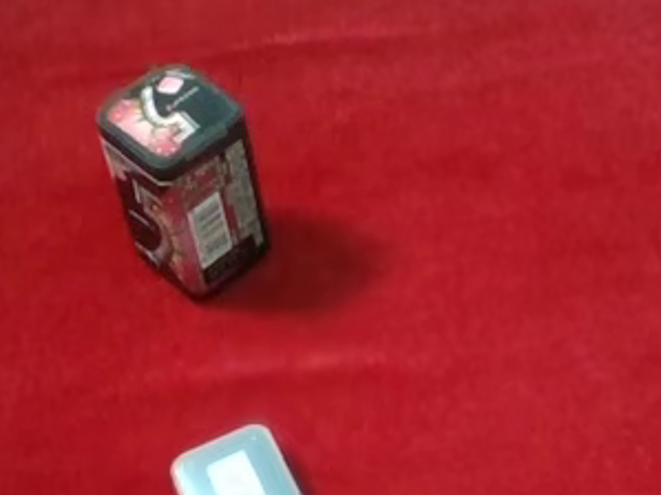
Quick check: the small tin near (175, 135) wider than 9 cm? No
